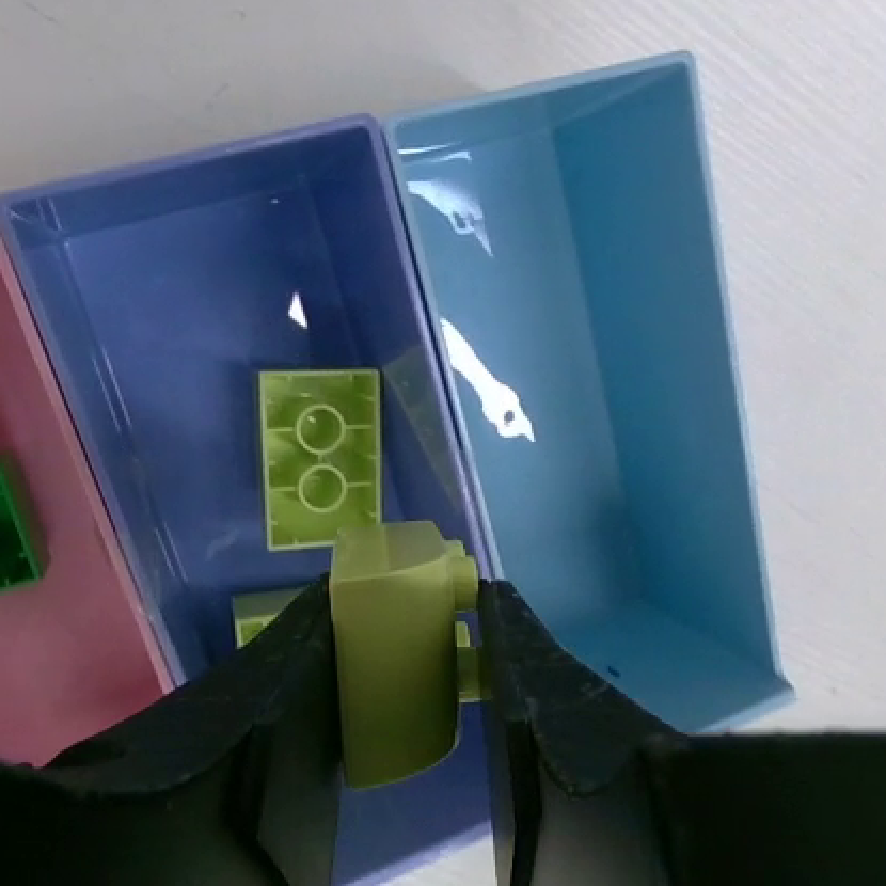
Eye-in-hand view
Looking at the picture, what's the actual width of the lime-green studded plastic brick near (319, 417) in cm?

About 3 centimetres

How long is the lime-green studded plastic brick near (319, 417) physically in cm?

About 5 centimetres

